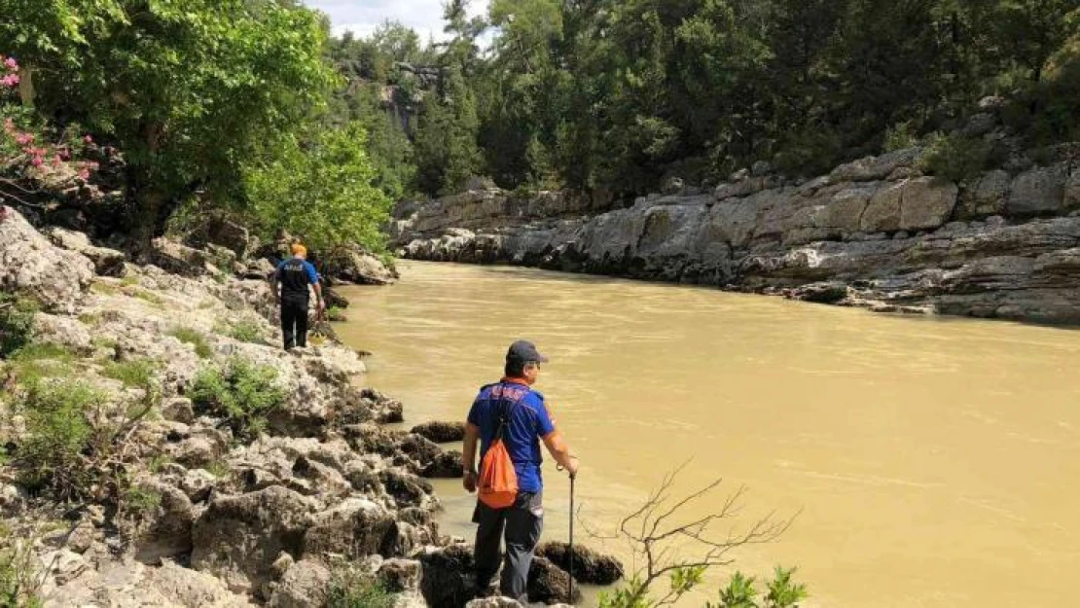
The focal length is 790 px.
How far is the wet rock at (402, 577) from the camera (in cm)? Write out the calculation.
Opposite edges: (376, 574), (422, 574)
Physical size: about 30.9 cm
Apparent size = 422 - 376 = 46 px
Depth = focal length * physical size / apparent size = 790 * 30.9 / 46 = 530.7 cm
